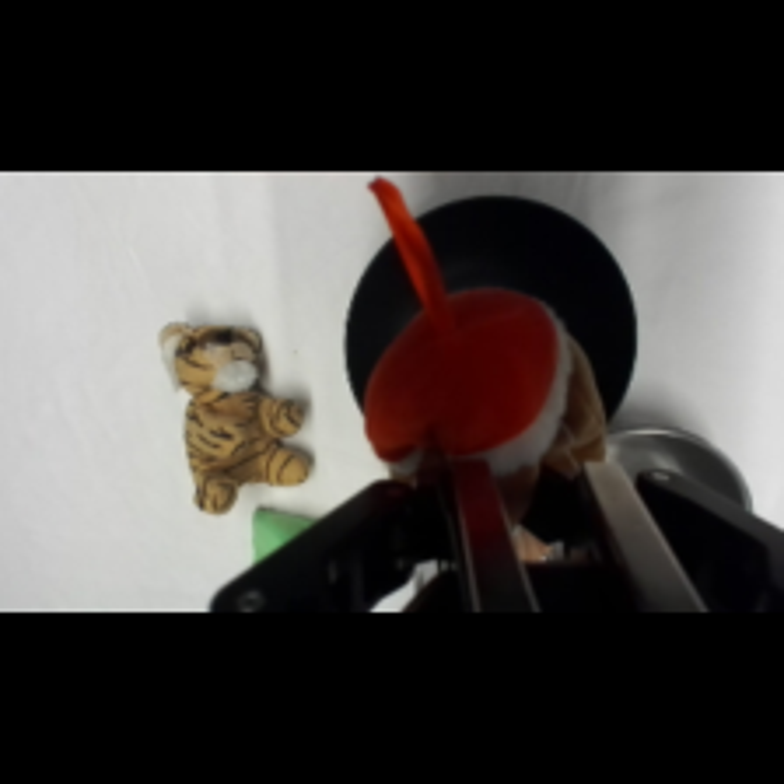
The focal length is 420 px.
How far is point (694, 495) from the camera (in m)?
0.100
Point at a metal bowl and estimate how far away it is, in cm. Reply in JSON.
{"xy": [638, 449], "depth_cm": 30.2}
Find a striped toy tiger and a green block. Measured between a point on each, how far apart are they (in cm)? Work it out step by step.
Striped toy tiger: at (236, 432), depth: about 27.4 cm
Green block: at (274, 533), depth: about 33.5 cm
Gap across the image: about 8.6 cm
Depth gap = 33.5 - 27.4 = 6.1 cm
Straight-line distance = sqrt(gap across the image^2 + depth gap^2) = sqrt(8.6^2 + 6.1^2) = 10.5 cm
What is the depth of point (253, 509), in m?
0.363
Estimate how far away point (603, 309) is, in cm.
26.4
